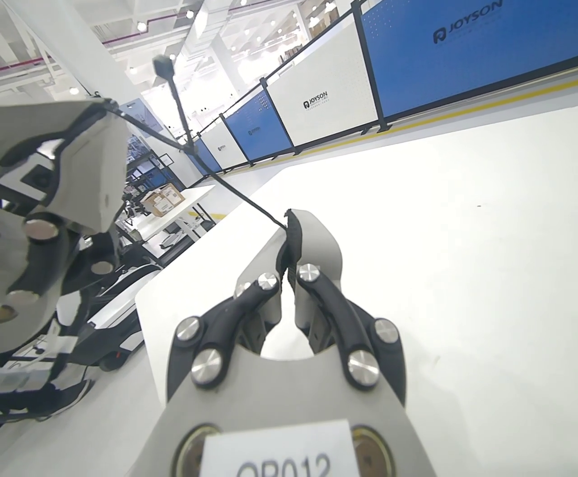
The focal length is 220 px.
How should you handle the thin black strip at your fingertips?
Keep a steady grip near its end and move slowly so that it doesn't slip or snag.

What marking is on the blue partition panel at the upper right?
It has a logo with the word JOYSON in dark lettering.

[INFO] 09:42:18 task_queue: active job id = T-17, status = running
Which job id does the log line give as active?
Job T-17.

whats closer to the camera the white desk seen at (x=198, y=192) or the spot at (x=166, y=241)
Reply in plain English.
Pretty sure it's the white desk seen at (x=198, y=192).

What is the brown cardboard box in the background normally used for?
It is normally used for storing or shipping things.

